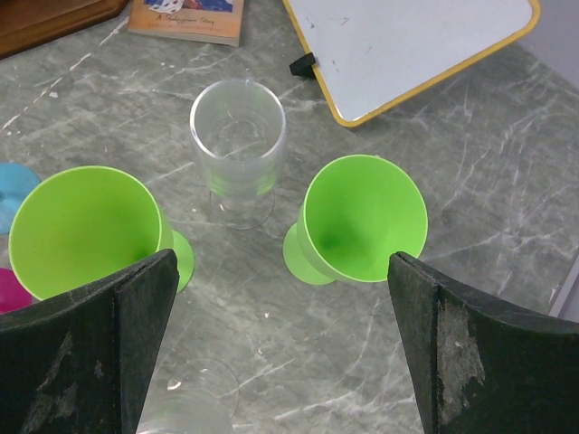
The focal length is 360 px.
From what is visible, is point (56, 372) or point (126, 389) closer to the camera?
point (56, 372)

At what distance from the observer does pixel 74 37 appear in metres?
0.403

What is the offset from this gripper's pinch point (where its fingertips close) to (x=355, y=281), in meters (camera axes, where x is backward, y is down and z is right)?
(-0.073, 0.025, 0.040)

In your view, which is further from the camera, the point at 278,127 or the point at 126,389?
the point at 278,127

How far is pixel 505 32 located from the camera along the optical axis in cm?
32.9

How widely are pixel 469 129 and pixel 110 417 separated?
472 millimetres

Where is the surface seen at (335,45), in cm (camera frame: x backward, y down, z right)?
(-39.8, -19.0, 4.4)

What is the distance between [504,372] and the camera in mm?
71

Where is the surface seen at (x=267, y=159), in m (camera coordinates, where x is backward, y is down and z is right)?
(-0.214, -0.033, -0.017)

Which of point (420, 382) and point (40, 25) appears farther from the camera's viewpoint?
point (40, 25)

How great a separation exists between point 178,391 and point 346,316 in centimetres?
18.1

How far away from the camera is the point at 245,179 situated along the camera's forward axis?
227 millimetres

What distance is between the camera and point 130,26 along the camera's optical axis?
41.1cm

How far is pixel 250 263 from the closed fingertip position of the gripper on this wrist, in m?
0.232

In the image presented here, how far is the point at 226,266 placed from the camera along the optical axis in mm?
370

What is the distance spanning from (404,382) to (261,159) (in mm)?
294

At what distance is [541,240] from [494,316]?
0.429 meters

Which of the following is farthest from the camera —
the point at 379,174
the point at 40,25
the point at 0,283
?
the point at 40,25

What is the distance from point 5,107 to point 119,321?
0.409m

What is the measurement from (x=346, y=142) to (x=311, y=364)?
9.81 inches

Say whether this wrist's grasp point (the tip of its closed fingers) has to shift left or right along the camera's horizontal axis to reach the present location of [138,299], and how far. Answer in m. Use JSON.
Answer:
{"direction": "left", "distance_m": 0.045}

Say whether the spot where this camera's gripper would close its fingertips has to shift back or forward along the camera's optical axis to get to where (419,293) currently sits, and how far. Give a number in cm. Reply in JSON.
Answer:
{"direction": "back", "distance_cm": 3.4}

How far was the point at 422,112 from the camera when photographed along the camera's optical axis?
443mm

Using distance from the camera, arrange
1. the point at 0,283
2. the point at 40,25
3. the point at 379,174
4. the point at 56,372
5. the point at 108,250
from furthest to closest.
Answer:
1. the point at 40,25
2. the point at 0,283
3. the point at 108,250
4. the point at 379,174
5. the point at 56,372

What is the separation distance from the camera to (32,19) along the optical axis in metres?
0.390

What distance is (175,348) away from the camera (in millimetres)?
346

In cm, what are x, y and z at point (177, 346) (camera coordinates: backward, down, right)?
(-34.7, 13.0, -11.6)
